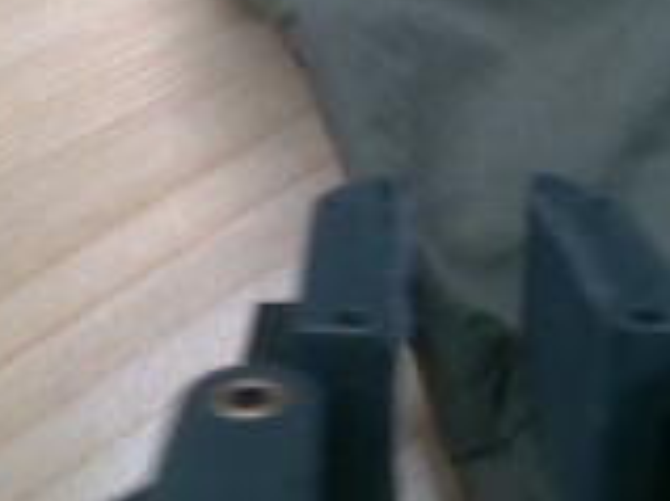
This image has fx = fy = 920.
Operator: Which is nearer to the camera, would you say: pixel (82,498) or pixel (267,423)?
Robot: pixel (267,423)
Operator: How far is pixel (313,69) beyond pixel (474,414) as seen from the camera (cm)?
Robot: 4.1
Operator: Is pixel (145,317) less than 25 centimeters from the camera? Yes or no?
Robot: yes
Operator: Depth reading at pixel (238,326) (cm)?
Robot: 13.6
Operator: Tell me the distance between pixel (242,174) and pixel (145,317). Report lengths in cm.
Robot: 2.8
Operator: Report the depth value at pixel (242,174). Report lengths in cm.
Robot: 14.8
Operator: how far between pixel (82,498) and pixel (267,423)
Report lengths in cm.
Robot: 7.0
